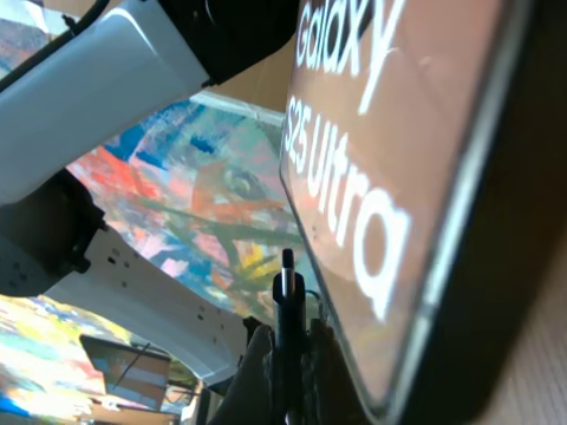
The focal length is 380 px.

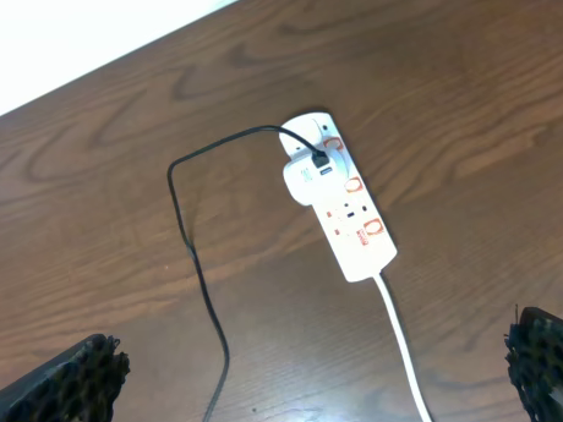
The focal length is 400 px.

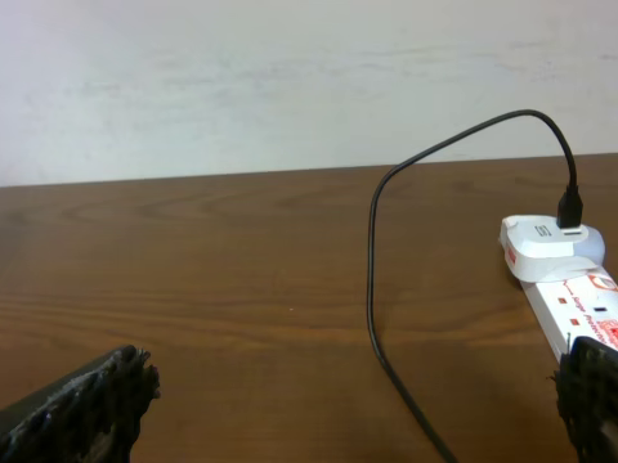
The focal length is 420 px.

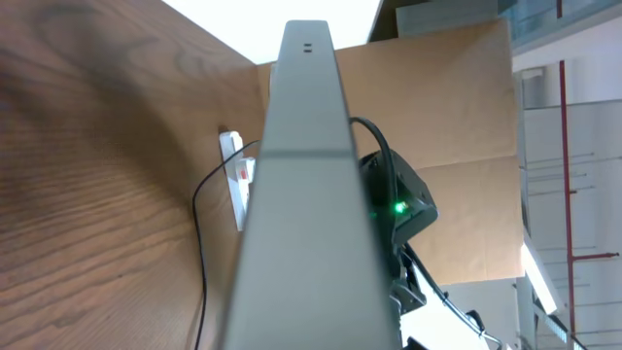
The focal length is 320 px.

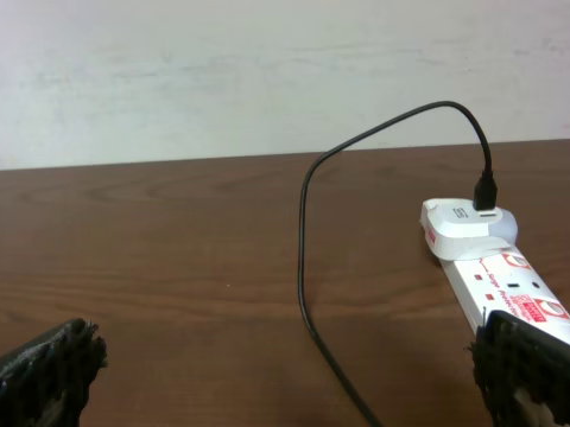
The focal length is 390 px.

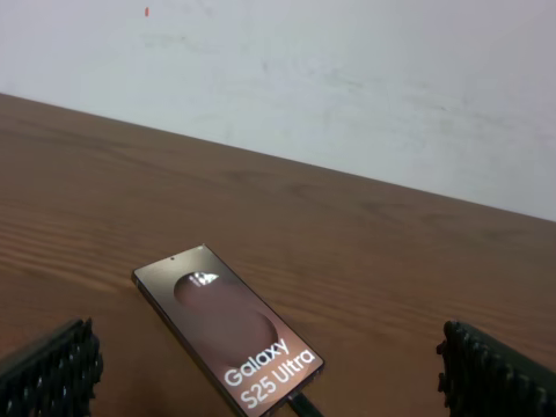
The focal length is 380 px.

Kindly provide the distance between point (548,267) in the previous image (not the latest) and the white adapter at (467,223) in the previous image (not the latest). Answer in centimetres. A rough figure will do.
10
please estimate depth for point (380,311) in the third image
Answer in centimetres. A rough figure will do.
34
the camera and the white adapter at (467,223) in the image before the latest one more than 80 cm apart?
No
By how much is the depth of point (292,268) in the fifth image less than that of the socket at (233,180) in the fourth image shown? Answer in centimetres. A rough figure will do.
28
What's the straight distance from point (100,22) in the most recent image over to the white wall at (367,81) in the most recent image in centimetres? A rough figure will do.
38
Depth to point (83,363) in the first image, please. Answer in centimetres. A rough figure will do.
219
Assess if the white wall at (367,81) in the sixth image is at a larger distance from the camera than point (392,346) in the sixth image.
Yes
